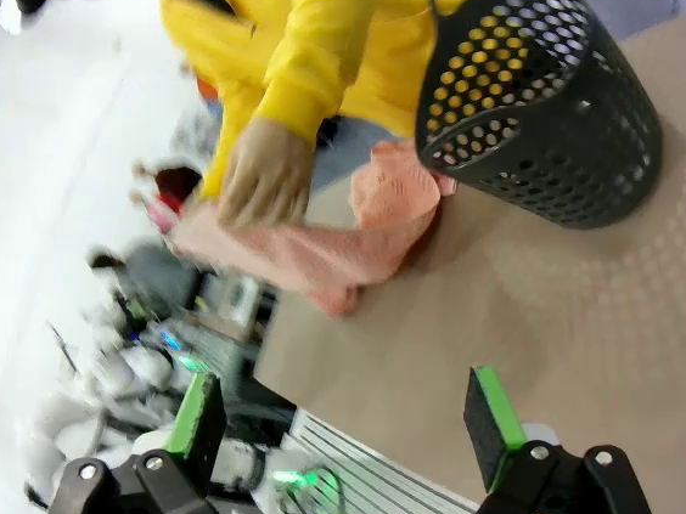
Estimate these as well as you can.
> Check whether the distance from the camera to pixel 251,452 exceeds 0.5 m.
Yes
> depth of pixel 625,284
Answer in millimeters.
387 mm
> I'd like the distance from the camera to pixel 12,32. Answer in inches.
129.4 in
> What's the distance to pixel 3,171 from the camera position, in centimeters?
333.7 cm
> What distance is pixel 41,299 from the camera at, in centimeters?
352.9 cm
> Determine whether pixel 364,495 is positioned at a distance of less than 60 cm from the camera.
No
